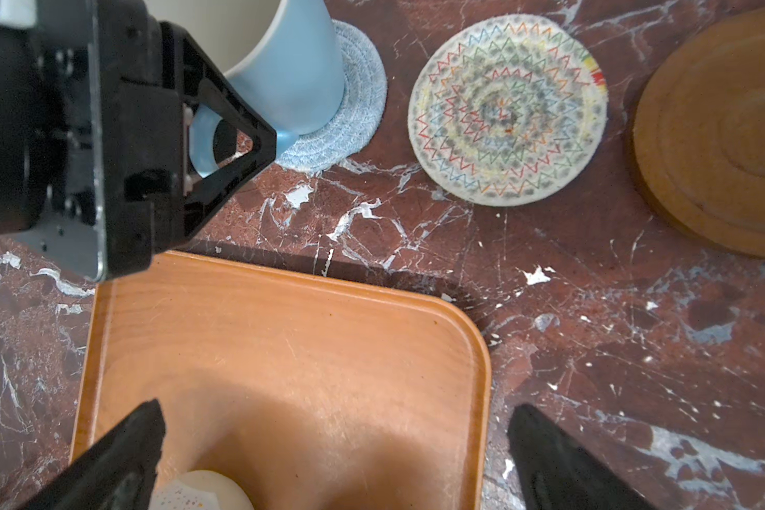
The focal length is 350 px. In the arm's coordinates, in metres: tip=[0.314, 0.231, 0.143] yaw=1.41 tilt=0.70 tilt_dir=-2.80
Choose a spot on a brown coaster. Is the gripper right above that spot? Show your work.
Brown coaster: pixel (735, 122)
Where the gripper would land: (407, 335)
Error right in the picture ~ 0.159 m
Error up in the picture ~ 0.102 m
Picture right, in the arm's axes = (cos(yaw), sin(yaw)) = (cos(1.41), sin(1.41)) = (0.160, 0.987)
Picture up, in the arm's axes = (-sin(yaw), cos(yaw)) = (-0.987, 0.160)
Move = error right * picture right + error up * picture up = 0.159 * (0.160, 0.987) + 0.102 * (-0.987, 0.160) = (-0.075, 0.173) m
Target = tip + move = (0.314, 0.231) + (-0.075, 0.173) = (0.239, 0.404) m
Length of the move = sqrt((-0.075)**2 + 0.173**2) = 0.189 m
Lined up (within 0.02 m)? 0.189 >= 0.02, so no
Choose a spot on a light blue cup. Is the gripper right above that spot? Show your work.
Light blue cup: pixel (279, 45)
Where the gripper would land: (407, 335)
Error right in the picture ~ -0.033 m
Error up in the picture ~ 0.126 m
Picture right, in the arm's axes = (cos(yaw), sin(yaw)) = (cos(1.41), sin(1.41)) = (0.160, 0.987)
Picture up, in the arm's axes = (-sin(yaw), cos(yaw)) = (-0.987, 0.160)
Move = error right * picture right + error up * picture up = -0.033 * (0.160, 0.987) + 0.126 * (-0.987, 0.160) = (-0.130, -0.012) m
Target = tip + move = (0.314, 0.231) + (-0.130, -0.012) = (0.184, 0.219) m
Length of the move = sqrt((-0.130)**2 + (-0.012)**2) = 0.131 m
Lined up (within 0.02 m)? 0.131 >= 0.02, so no
